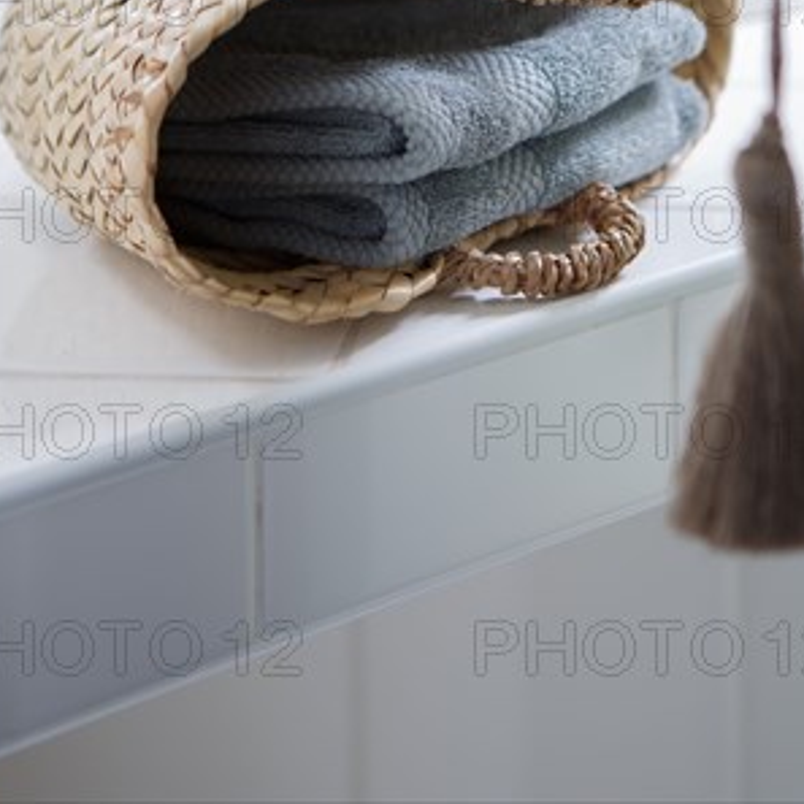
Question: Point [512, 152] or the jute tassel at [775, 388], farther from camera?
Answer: point [512, 152]

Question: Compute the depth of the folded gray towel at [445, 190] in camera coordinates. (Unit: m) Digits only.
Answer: 1.53

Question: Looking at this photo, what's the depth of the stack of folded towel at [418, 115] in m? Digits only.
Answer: 1.49

